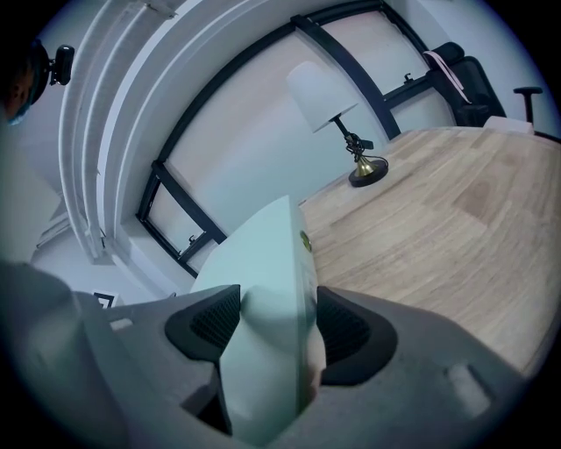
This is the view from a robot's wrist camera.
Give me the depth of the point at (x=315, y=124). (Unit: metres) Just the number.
0.29
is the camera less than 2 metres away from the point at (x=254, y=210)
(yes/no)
Yes
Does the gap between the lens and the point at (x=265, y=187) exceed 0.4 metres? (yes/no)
Yes
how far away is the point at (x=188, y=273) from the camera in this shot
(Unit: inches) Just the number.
60
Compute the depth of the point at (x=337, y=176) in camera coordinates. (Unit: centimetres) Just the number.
84
